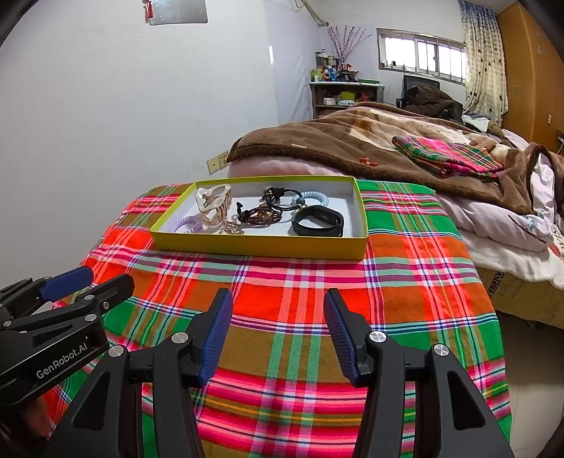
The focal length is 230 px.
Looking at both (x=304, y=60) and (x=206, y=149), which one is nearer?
(x=206, y=149)

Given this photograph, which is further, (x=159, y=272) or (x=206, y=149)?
(x=206, y=149)

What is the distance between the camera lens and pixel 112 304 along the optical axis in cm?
10.8

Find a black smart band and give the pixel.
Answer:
(318, 221)

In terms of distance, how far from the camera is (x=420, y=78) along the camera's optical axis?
5.369 feet

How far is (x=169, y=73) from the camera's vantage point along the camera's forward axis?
0.81m

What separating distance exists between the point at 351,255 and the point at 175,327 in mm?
197

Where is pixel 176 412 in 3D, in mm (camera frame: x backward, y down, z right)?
(-40, 49, -28)

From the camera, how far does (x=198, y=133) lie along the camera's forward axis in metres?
1.11

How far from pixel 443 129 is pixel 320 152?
123.2cm

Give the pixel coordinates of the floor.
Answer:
[527,358]

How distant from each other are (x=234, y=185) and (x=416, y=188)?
13.02 inches

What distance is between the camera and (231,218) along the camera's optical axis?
1.075 ft

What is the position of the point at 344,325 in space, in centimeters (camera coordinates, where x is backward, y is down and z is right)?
(-8.2, 3.9, 2.6)

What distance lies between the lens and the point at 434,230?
0.26 m

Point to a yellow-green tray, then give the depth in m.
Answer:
(260, 247), 0.249 m

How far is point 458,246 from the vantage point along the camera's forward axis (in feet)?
0.76

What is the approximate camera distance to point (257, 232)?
294 mm

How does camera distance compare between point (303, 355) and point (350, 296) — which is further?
point (350, 296)

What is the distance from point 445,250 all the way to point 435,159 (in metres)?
0.42
